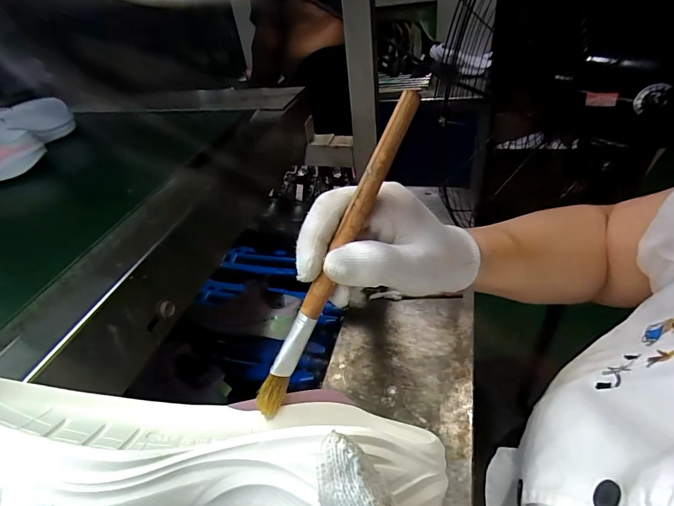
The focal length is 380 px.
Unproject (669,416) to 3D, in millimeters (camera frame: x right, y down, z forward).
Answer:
(175, 86, 201)

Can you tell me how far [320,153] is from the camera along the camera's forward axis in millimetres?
654

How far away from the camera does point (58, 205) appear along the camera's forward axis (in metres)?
0.510

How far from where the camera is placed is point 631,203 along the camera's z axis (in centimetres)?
33.1

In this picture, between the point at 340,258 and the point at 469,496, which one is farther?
the point at 469,496

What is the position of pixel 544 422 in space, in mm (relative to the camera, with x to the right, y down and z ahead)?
(146, 119, 270)

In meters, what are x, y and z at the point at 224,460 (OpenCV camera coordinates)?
(-0.046, 0.086, 0.159)

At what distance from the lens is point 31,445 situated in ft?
0.431

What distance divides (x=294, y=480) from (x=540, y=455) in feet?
0.601

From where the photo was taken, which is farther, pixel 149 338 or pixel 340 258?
pixel 149 338

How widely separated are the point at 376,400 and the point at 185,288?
362mm

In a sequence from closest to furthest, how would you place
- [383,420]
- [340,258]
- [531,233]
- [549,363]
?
[340,258] → [383,420] → [531,233] → [549,363]

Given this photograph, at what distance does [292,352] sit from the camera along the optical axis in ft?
0.706

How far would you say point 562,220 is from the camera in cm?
32.5

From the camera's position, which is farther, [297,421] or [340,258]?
[297,421]

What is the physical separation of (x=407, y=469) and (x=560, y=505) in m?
0.124

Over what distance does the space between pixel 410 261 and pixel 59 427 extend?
0.631ft

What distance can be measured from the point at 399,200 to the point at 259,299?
24.17 inches

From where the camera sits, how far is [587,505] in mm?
216

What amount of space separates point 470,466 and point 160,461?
1.593 ft

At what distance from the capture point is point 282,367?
21.7 centimetres

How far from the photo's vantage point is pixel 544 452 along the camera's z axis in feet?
0.835

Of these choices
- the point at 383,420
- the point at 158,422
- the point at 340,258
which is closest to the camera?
the point at 340,258
